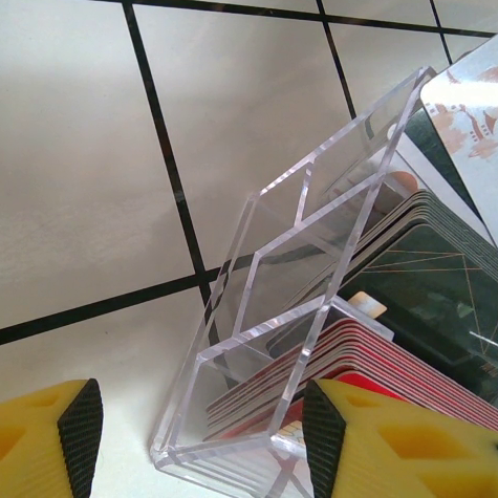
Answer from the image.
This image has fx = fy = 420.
According to the wrist camera, the pale card seen at column 491, row 100 sits relative to the claw's center line at 6.0cm up.
The gripper's remaining advance to be level with the pale card seen at column 491, row 100 is 3.8cm.
The lateral shift required before the jaws line up with the pale card seen at column 491, row 100 is 7.1cm right.
